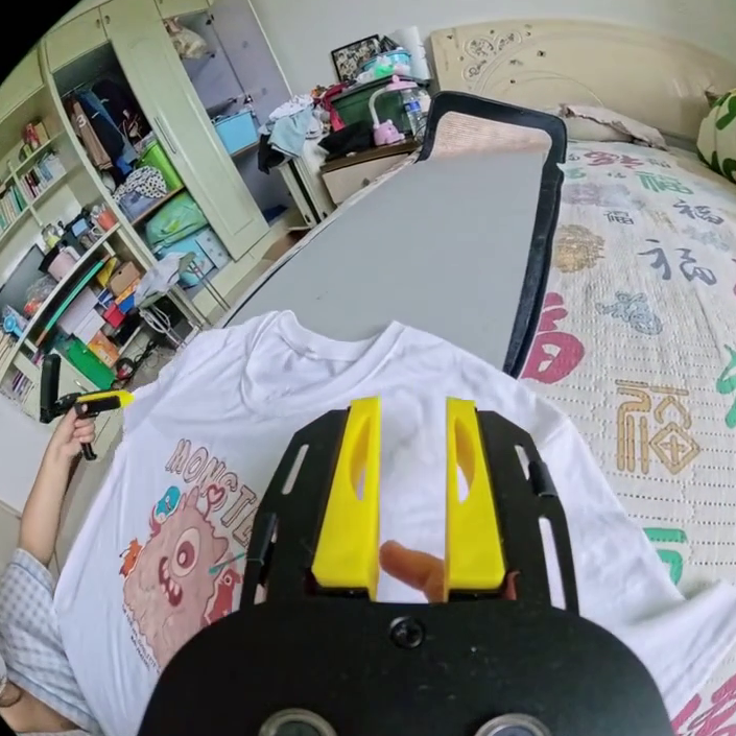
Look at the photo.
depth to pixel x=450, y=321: 14.4 inches
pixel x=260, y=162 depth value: 75.2 inches
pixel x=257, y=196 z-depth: 111.9 inches
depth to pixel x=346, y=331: 16.8 inches
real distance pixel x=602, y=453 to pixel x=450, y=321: 9.4 inches
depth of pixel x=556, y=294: 13.8 inches
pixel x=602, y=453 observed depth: 7.9 inches
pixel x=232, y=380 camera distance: 18.1 inches
